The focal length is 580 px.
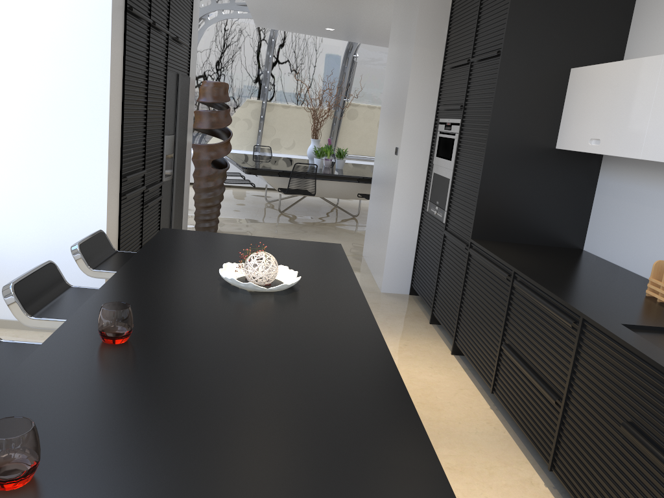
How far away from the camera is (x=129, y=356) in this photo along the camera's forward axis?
158 cm

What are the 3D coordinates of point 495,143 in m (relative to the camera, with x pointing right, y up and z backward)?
(1.08, 0.70, -3.80)

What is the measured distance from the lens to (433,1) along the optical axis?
16.1ft

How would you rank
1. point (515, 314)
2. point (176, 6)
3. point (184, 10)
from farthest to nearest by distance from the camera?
point (184, 10)
point (176, 6)
point (515, 314)

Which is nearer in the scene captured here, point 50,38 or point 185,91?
point 50,38

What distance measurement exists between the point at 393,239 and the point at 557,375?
9.29ft

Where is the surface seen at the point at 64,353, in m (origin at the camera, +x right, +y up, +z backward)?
(-0.72, -0.28, -1.55)

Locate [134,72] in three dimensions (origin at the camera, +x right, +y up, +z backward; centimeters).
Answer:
(-134, 120, -391)

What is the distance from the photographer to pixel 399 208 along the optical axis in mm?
5294

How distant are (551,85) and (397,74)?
85.0 inches

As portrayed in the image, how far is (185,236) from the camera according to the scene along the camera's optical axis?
3.06 m

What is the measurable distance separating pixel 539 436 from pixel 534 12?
2557mm

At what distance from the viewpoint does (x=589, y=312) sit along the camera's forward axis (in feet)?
8.16

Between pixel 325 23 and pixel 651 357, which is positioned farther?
pixel 325 23

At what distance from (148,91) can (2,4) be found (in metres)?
1.13

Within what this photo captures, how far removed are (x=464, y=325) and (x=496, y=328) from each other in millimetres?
555

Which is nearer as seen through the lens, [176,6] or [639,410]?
[639,410]

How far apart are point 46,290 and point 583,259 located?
307cm

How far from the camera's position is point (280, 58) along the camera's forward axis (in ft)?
36.5

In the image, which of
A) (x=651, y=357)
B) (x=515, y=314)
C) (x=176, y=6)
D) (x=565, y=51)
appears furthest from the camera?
(x=176, y=6)

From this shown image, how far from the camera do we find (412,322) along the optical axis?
472 centimetres

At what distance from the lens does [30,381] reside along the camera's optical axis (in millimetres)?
1383

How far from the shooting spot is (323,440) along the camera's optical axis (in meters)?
1.27
